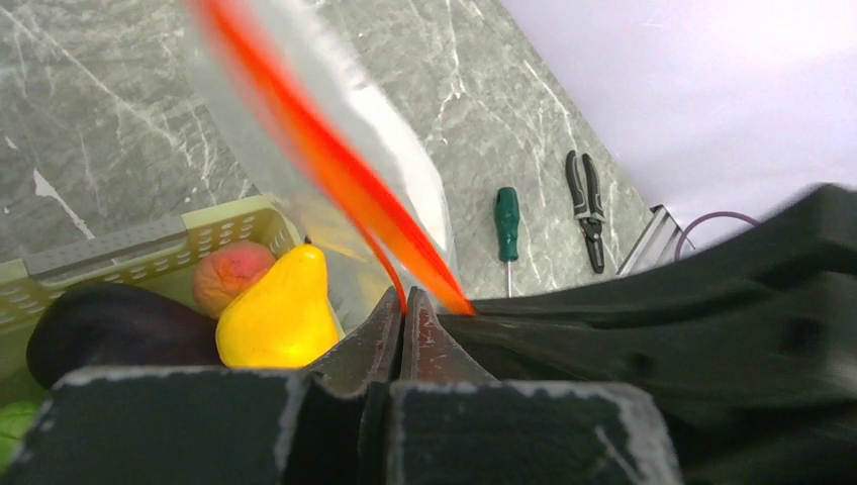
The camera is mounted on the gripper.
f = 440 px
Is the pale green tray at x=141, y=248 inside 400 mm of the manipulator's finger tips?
yes
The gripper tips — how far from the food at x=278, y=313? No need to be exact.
137 mm
